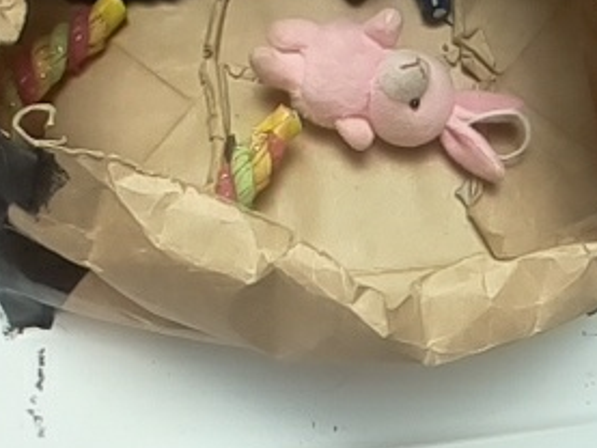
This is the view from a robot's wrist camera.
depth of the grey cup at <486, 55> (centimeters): grey cup not visible
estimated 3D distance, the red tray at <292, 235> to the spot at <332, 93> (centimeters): no red tray visible
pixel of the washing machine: not visible
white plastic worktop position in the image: <339, 431>
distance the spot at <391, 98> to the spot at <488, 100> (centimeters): 4.4
